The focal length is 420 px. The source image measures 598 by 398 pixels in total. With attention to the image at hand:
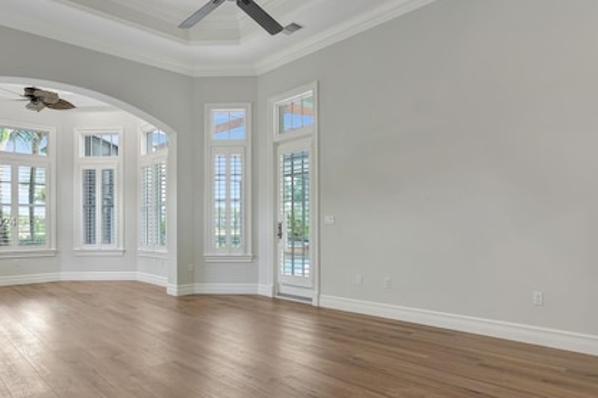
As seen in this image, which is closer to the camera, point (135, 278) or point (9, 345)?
point (9, 345)

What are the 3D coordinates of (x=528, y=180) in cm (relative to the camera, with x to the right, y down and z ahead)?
(205, -16, 384)

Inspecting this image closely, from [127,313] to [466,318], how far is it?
12.7 feet

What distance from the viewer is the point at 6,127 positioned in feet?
25.2

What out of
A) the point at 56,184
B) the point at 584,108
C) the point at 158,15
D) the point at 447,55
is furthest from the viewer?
the point at 56,184

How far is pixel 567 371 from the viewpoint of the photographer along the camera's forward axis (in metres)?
3.05

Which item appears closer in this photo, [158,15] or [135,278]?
[158,15]

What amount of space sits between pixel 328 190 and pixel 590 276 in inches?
119

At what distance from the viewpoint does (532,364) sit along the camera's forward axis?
10.5 ft

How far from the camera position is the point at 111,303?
18.7ft

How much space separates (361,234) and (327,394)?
9.00 feet

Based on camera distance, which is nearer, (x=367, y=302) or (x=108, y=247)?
(x=367, y=302)

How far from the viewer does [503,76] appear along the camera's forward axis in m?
4.08

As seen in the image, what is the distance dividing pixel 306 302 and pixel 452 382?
3.12 m

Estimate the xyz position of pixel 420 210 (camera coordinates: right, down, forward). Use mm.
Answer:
(1314, 134, 4602)

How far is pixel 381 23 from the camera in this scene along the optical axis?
16.8 ft

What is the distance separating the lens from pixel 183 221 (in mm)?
6540

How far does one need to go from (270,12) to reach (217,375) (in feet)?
14.2

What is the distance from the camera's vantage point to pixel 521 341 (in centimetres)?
379

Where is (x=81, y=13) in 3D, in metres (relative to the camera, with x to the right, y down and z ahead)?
(-2.56, -2.16, 5.03)

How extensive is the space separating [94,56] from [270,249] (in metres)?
3.59

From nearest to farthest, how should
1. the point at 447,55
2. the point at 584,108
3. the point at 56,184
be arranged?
1. the point at 584,108
2. the point at 447,55
3. the point at 56,184

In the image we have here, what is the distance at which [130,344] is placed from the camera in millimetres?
3731
